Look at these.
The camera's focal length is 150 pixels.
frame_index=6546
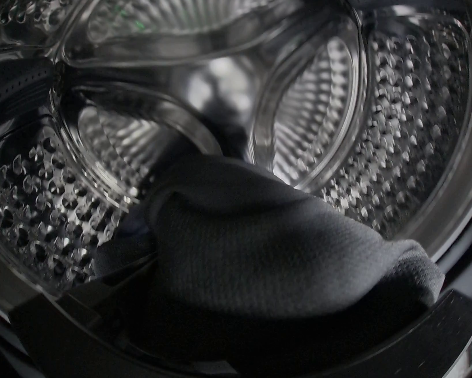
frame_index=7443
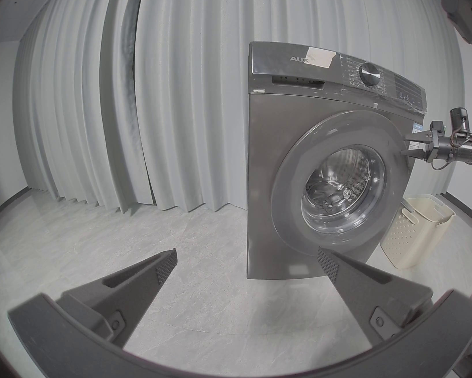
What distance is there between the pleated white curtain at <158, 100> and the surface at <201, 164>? 0.495 m
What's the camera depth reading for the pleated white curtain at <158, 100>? 0.762 m
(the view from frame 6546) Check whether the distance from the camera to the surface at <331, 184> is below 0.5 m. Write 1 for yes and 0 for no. 1
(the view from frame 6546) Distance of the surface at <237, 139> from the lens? 0.175 m
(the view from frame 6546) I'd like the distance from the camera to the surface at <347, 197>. 0.217 m
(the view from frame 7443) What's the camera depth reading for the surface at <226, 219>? 1.021 m
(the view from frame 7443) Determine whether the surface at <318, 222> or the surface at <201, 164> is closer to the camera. the surface at <318, 222>
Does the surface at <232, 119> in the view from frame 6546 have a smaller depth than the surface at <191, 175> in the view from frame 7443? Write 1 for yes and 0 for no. 1
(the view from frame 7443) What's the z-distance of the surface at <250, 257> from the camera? 0.533 m
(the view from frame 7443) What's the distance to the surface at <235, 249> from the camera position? 0.793 m
